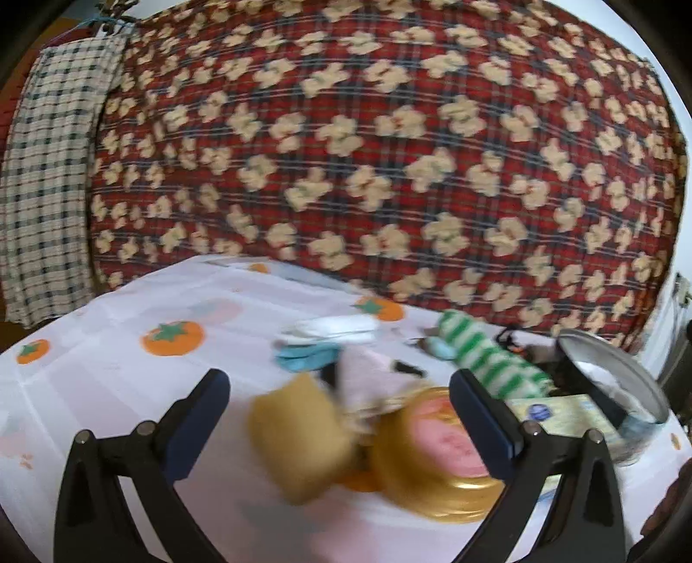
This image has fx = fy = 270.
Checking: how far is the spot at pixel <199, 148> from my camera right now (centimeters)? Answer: The camera is 43.2 centimeters from the spot at pixel <199, 148>.
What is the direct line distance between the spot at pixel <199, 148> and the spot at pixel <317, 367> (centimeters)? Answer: About 49.5 centimeters apart.
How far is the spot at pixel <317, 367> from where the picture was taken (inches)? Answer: Close to 10.4 inches.
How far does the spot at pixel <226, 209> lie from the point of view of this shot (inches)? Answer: Somewhere near 19.2 inches.
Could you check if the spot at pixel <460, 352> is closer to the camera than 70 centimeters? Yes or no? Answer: yes
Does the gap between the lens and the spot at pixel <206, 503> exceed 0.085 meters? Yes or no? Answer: yes
